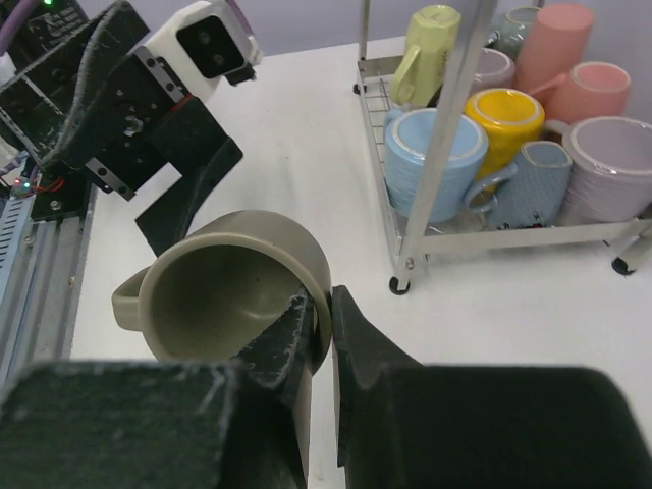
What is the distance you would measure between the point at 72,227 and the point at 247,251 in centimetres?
46.2

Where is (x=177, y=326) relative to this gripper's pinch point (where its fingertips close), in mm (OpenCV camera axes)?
(-55, 12, 0)

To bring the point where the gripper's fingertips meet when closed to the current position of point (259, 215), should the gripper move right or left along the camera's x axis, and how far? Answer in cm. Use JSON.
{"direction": "left", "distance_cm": 2.5}

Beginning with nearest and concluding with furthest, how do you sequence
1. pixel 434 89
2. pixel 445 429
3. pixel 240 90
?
pixel 445 429 < pixel 434 89 < pixel 240 90

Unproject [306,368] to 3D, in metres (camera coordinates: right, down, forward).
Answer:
(-0.004, 0.023, 0.075)

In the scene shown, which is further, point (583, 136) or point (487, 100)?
point (487, 100)

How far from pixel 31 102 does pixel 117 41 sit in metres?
0.062

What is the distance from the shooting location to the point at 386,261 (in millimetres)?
471

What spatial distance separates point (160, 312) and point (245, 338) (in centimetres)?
4.1

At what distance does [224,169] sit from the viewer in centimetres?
31.9

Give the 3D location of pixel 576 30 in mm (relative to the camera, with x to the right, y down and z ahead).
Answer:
(274, -240, 433)

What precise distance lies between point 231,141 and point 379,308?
0.234 metres

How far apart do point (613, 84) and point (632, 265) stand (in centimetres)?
19.8

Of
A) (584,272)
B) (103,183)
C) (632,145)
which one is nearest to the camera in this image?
(103,183)

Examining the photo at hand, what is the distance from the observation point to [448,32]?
0.494 m

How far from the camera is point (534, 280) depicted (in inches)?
17.66

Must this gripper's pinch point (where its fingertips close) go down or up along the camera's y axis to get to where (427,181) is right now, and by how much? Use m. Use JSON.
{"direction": "up", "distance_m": 0.067}

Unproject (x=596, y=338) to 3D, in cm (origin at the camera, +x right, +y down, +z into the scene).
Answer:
(27.8, 9.5, 40.6)

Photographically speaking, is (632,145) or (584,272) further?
(584,272)

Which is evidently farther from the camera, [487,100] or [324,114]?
[324,114]

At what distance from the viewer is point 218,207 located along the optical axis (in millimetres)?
529

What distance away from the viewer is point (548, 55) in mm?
452

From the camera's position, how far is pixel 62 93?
0.233m

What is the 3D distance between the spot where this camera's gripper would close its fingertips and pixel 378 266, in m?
0.323

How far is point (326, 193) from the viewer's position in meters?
0.538

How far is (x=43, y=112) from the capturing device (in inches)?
8.78

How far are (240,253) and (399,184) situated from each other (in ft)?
0.900
